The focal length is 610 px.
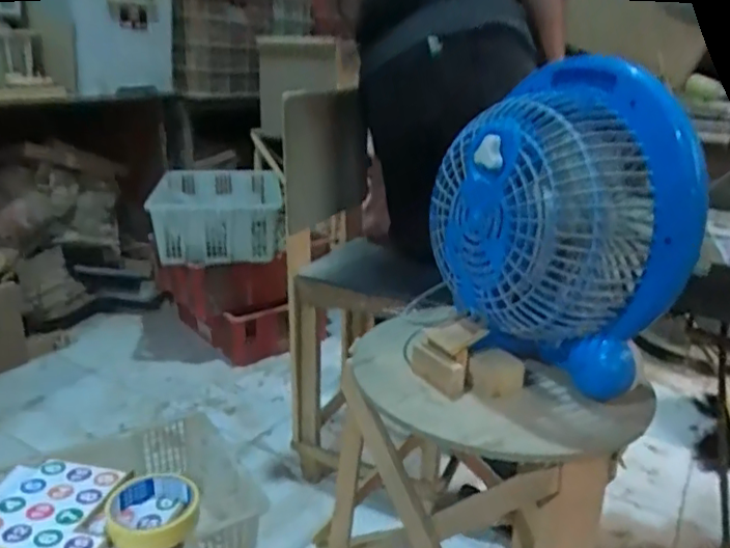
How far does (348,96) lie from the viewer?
3.833 feet

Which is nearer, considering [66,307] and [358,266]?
[358,266]

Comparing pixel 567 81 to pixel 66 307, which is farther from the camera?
pixel 66 307

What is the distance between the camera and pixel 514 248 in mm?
465

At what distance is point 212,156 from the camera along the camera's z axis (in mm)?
2666

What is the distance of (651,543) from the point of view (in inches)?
48.32

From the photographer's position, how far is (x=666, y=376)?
6.029 feet

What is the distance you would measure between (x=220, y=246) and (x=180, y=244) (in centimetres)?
12.6

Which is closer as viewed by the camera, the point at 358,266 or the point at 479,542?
the point at 479,542

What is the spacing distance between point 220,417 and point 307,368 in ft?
1.484

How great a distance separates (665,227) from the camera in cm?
44.8

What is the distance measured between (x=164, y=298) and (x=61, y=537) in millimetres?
1566

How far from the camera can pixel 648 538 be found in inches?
48.78

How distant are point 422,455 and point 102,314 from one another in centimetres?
132.1

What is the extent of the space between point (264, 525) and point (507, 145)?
102.5 cm

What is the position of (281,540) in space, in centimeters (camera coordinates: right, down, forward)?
(-16.5, 52.5, 121.4)

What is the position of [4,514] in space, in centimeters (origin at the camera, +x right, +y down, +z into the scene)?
(-36.1, 24.0, 61.5)

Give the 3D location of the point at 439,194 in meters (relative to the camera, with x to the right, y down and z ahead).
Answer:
(0.066, -0.071, 0.549)

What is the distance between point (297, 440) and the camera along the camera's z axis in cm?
137.2

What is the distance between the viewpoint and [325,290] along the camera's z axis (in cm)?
120.9

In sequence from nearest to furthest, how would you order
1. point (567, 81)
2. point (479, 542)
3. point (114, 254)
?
point (567, 81)
point (479, 542)
point (114, 254)

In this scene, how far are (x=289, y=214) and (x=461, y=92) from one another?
45.5cm

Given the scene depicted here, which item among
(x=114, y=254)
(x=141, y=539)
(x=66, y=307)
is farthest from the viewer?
(x=114, y=254)
